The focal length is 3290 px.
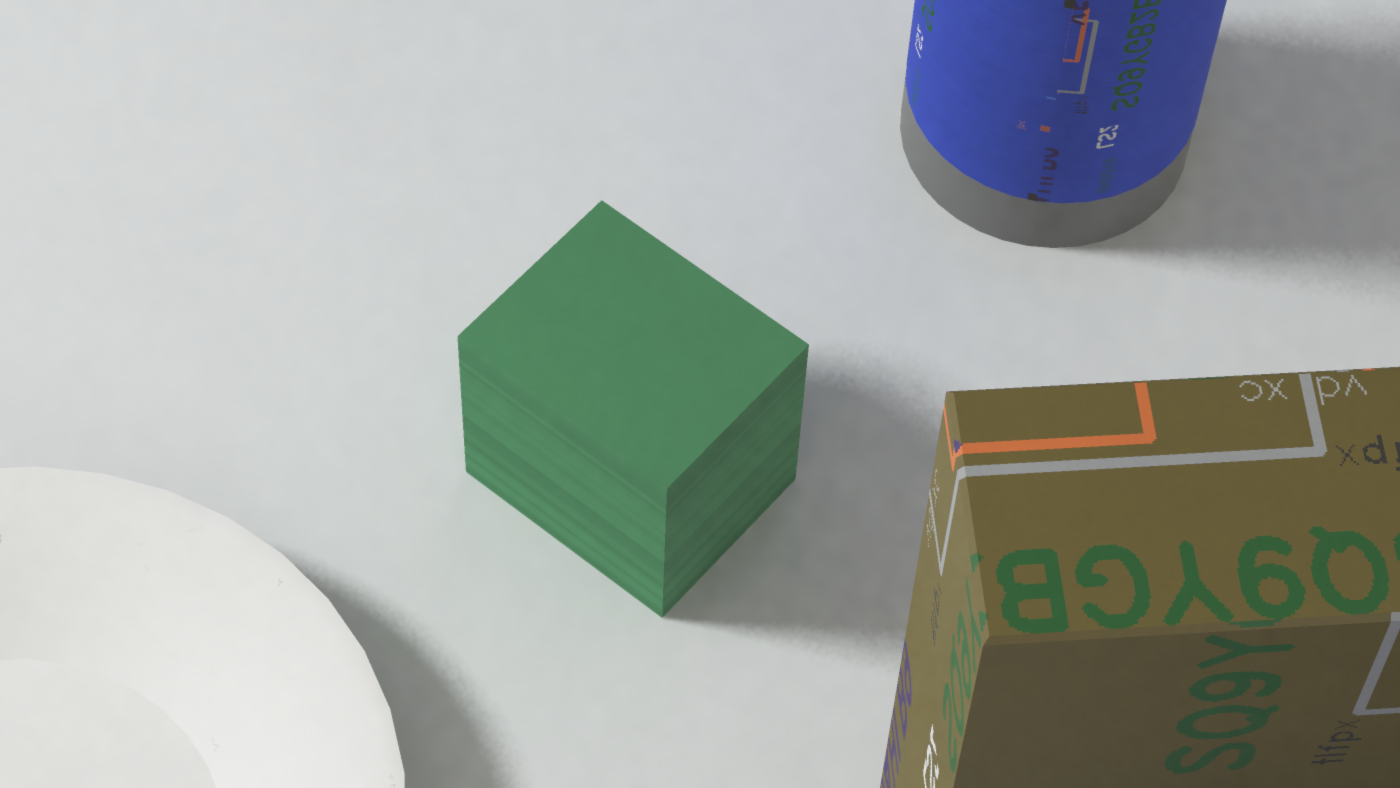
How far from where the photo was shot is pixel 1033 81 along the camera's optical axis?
0.603 m

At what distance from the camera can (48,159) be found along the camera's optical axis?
65.0 centimetres

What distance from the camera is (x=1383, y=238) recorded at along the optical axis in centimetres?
64.8

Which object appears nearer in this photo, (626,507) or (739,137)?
(626,507)

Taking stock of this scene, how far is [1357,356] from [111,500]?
237mm

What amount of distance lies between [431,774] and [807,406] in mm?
103

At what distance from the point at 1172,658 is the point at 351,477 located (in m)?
0.244

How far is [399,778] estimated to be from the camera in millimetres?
559

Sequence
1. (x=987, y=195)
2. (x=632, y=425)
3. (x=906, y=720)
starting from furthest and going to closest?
(x=987, y=195) > (x=632, y=425) > (x=906, y=720)

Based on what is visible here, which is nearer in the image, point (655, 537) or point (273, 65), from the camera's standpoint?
point (655, 537)

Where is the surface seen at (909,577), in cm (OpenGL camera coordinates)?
(3.8, -3.4, -60.4)

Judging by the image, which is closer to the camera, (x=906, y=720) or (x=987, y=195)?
(x=906, y=720)

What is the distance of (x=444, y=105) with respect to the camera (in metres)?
0.660

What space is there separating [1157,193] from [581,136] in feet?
0.376

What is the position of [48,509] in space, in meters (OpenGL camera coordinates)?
(-0.116, -0.021, -0.588)

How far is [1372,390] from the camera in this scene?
0.416 metres

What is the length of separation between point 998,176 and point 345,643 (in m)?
0.157

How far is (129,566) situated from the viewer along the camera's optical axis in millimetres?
586

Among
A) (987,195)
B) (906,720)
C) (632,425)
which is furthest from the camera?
(987,195)

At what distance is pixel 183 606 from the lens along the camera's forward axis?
1.912 ft

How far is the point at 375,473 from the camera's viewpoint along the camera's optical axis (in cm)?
61.3

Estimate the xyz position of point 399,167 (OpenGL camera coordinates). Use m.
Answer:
(-0.059, 0.045, -0.651)

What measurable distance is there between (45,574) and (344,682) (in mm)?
60
